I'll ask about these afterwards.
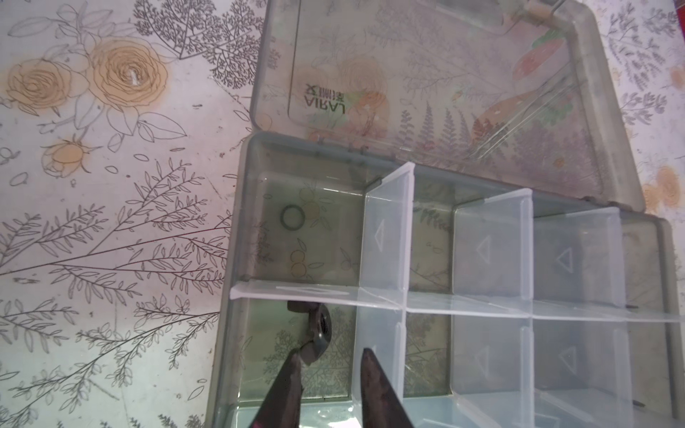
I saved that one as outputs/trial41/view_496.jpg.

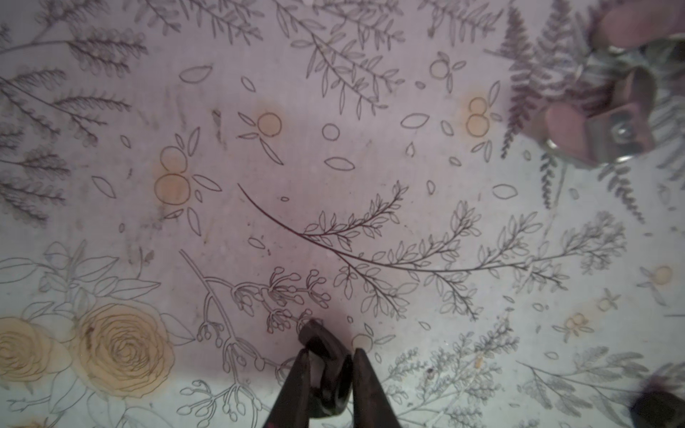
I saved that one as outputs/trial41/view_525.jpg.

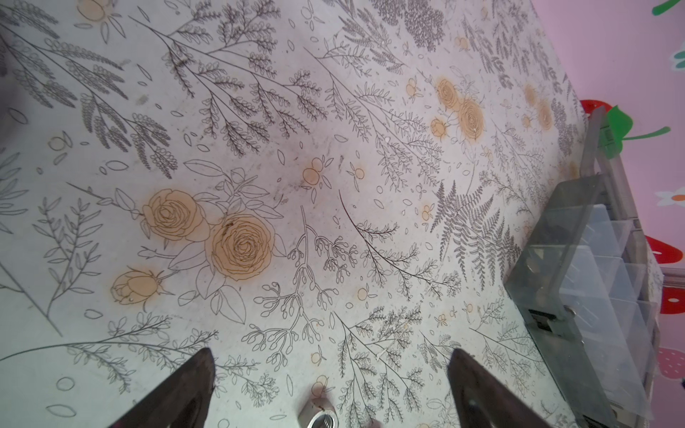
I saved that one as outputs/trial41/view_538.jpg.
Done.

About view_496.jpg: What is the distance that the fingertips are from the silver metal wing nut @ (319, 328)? 44 mm.
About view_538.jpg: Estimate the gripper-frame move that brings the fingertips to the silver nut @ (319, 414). Left: 8 mm / down: 87 mm / forward: 27 mm.
